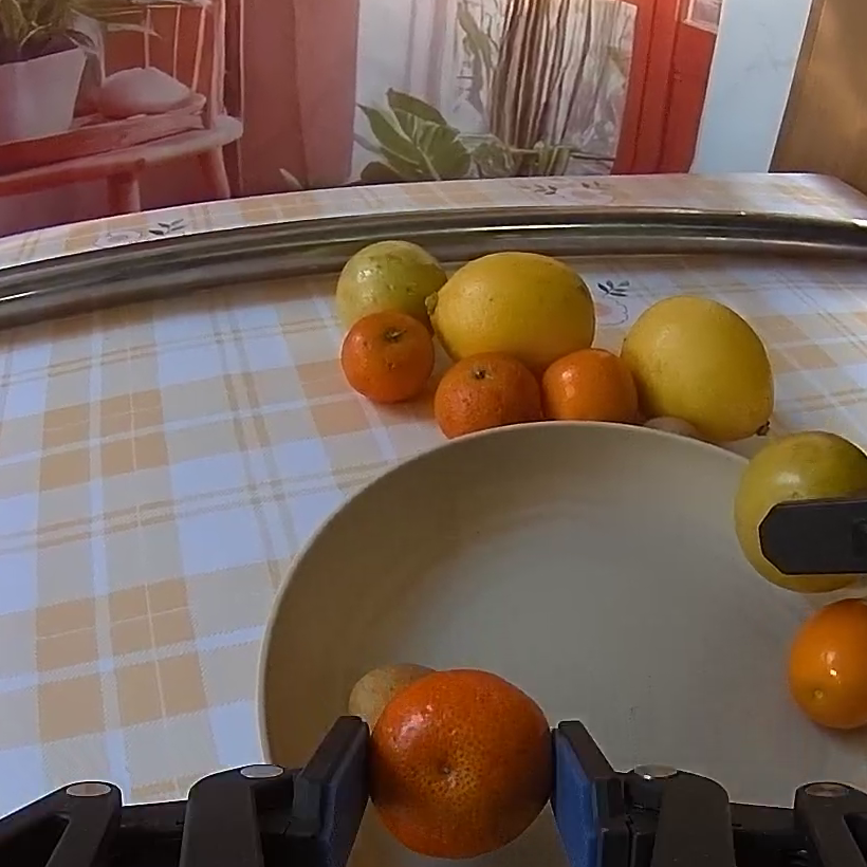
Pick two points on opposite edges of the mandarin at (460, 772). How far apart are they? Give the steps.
Physical size ≈ 3.6 cm
Endpoints: (460, 669), (460, 858)
Size in the image = 858 - 669 = 189 px
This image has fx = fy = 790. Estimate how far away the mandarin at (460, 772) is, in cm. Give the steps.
Distance = focal length × physical size / size in the image = 790 × 3.6 / 189 = 15.0 cm
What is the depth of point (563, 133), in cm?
74.8
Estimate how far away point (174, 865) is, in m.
0.091
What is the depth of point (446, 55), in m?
0.667
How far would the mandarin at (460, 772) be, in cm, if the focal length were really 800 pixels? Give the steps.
Distance = focal length × physical size / size in the image = 800 × 3.6 / 189 = 15.2 cm
